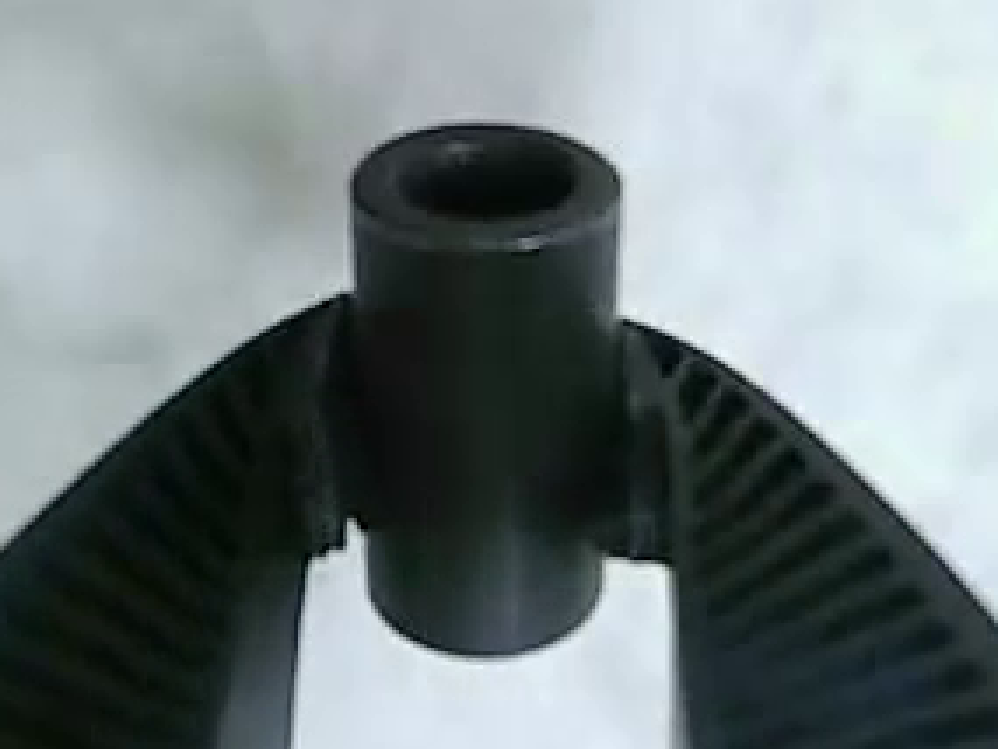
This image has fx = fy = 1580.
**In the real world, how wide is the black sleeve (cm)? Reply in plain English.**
The real-world width of the black sleeve is close to 2.2 centimetres.

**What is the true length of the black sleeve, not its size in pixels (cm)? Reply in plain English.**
The object referred to as the black sleeve is roughly 4.1 centimetres long.

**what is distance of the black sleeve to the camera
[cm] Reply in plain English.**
Looking through the camera, the black sleeve is about 11.3 centimetres away.

